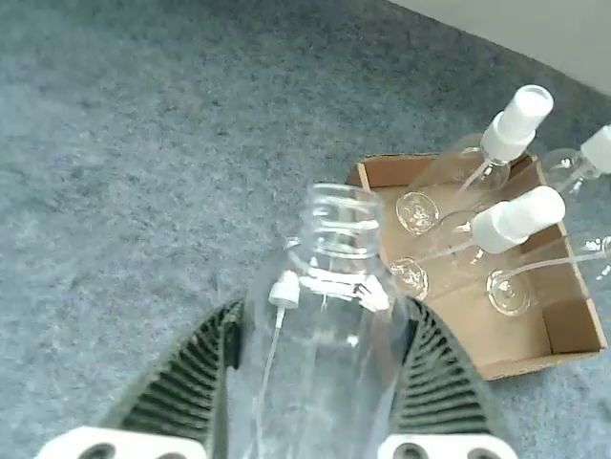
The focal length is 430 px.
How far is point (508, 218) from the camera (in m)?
0.20
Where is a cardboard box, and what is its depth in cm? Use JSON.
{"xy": [537, 339], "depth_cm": 32.9}
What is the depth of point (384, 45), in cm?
40.4
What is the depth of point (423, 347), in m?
0.10
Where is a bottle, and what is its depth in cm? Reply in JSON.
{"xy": [474, 167], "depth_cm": 25.9}
